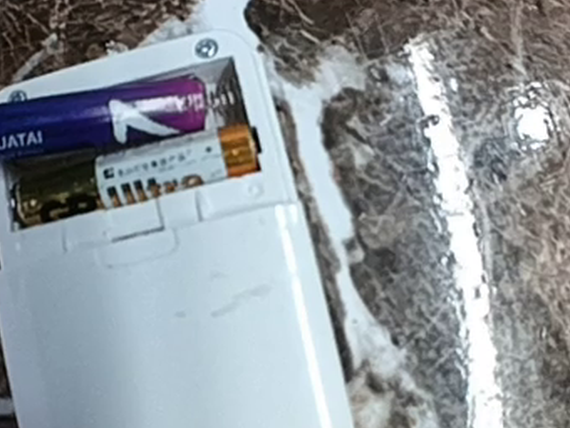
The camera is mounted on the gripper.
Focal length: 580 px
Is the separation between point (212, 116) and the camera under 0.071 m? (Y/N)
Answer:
N
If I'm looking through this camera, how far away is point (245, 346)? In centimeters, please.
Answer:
around 8.8 cm
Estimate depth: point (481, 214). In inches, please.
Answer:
around 4.2 in
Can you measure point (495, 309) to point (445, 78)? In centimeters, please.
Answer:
around 4.7 cm
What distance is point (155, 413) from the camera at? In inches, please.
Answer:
around 3.3 in
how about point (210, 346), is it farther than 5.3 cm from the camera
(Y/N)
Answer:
Y
